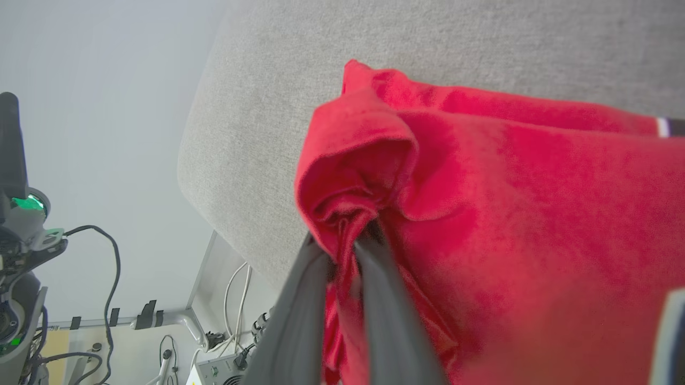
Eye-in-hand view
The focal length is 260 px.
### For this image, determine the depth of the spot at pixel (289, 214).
22.7 centimeters

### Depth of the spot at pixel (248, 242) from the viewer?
26.6 centimeters

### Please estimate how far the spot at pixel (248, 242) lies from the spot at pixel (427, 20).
24.1 centimeters

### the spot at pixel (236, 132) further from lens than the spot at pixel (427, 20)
Yes

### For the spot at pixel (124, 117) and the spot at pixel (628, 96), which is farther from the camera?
The spot at pixel (124, 117)

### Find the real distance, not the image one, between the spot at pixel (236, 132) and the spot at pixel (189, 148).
16.8 centimeters

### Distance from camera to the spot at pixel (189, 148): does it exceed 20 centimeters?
Yes

